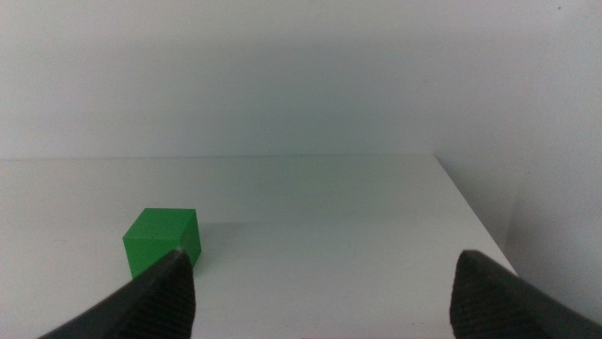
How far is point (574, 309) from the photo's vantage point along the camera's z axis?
551 mm

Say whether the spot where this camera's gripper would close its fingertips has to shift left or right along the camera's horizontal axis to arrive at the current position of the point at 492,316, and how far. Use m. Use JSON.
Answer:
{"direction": "right", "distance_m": 0.037}

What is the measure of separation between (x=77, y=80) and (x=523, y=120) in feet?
2.12

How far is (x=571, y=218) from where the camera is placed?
570mm

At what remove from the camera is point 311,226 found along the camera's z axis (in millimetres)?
476

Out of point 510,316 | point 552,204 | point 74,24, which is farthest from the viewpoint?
point 552,204

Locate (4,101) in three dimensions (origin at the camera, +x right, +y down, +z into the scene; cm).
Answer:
(-42.3, -9.6, 60.8)

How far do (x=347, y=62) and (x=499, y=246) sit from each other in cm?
42.4

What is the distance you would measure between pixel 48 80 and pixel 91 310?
2.025ft

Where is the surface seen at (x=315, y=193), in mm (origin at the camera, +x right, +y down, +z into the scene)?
(18, 32, 542)

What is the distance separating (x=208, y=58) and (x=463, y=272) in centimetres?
53.8

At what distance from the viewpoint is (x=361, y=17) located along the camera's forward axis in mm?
567

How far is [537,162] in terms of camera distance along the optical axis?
638mm

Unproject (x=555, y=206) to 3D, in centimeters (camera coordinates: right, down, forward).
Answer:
(35.6, 5.3, 60.0)

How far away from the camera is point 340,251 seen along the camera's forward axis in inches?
17.11

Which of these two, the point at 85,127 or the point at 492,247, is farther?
the point at 85,127

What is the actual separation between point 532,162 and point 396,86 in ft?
0.80

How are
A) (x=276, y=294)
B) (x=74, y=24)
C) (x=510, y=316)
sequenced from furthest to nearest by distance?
(x=74, y=24) → (x=276, y=294) → (x=510, y=316)

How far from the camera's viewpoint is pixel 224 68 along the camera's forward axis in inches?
23.47

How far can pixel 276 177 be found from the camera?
578 millimetres

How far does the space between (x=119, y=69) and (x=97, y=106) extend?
0.229 feet

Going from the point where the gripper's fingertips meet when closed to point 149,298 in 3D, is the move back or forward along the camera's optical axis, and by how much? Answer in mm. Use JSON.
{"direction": "back", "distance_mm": 30}

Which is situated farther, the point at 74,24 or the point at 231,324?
the point at 74,24

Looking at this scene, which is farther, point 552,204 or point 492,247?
point 552,204

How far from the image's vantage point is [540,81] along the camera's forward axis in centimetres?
61.2

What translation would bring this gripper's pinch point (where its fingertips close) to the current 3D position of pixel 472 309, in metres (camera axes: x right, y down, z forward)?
(0.036, 0.003, -0.013)

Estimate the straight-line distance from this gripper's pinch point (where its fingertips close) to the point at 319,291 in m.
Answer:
0.28
